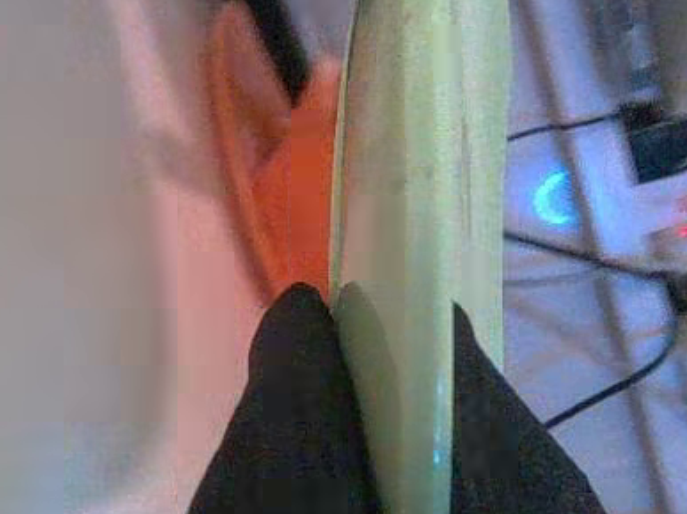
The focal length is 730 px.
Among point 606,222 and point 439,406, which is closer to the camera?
point 439,406

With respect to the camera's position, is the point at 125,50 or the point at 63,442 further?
the point at 125,50

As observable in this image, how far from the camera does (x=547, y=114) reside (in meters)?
0.559

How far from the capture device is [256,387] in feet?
0.230

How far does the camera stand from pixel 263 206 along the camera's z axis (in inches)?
13.31

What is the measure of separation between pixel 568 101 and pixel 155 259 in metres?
0.407

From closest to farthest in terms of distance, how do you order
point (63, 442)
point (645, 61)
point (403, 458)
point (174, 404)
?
point (403, 458) → point (63, 442) → point (174, 404) → point (645, 61)

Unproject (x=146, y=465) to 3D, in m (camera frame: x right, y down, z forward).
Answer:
(-0.055, 0.059, 0.197)

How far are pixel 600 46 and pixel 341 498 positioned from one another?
0.543 meters

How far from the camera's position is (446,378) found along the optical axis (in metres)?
0.066

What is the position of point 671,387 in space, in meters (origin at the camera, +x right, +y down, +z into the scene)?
(0.255, 0.102, 0.572)

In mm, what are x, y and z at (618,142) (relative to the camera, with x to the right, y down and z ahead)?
(204, -85, 549)

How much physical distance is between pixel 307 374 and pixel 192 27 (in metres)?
0.309

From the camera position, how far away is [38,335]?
0.551 feet

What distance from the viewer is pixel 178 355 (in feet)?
0.761

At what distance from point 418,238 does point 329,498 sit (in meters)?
0.025

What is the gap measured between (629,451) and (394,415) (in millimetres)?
596

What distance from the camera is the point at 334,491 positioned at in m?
0.060

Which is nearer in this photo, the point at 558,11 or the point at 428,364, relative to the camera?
the point at 428,364

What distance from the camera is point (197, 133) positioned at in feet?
1.017

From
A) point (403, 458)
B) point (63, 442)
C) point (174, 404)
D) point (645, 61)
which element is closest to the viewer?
point (403, 458)

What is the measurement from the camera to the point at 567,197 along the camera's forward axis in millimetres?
563

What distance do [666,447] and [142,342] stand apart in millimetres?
501
